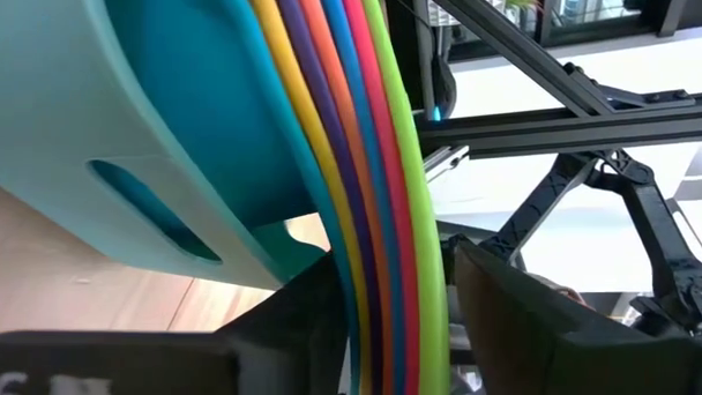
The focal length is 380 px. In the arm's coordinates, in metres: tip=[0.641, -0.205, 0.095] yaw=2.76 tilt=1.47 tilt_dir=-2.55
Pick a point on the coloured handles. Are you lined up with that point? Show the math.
Coloured handles: at (376, 153)
Where the gripper would land if lowered straight down: (153, 275)
Error right in the picture ≈ -0.043 m (as if seen from straight overhead; perspective puts the point's pixel right of the landing spot)
Error up in the picture ≈ 0.003 m
Picture right, in the arm's axes = (cos(yaw), sin(yaw)) = (cos(2.76), sin(2.76)) = (-0.928, 0.372)
Picture up, in the arm's axes = (-sin(yaw), cos(yaw)) = (-0.372, -0.928)
Move = error right * picture right + error up * picture up = -0.043 * (-0.928, 0.372) + 0.003 * (-0.372, -0.928) = (0.039, -0.019) m
Goal = tip + move = (0.641, -0.205) + (0.039, -0.019) = (0.680, -0.224) m
Length of the move = sqrt(0.039^2 + (-0.019)^2) = 0.043 m
Lined up (within 0.02 m)? 0.043 >= 0.02, so no
